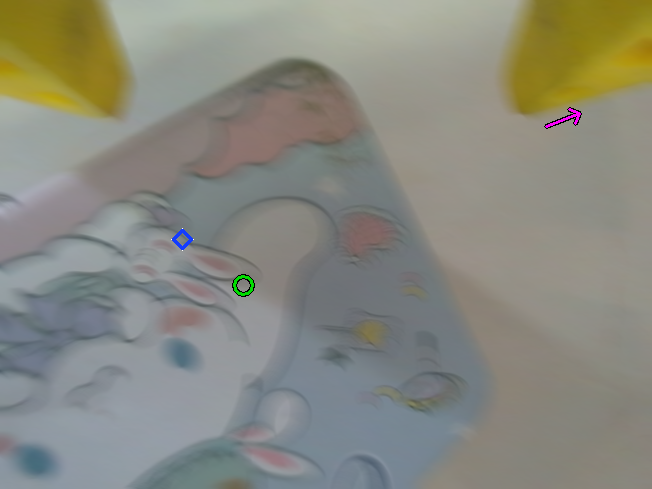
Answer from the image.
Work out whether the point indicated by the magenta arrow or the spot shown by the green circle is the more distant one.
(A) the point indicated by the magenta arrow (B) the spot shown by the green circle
(A) the point indicated by the magenta arrow
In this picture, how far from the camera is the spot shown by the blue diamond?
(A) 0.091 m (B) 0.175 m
(A) 0.091 m
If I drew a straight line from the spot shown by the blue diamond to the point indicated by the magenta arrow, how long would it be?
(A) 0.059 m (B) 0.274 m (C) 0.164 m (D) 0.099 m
(B) 0.274 m
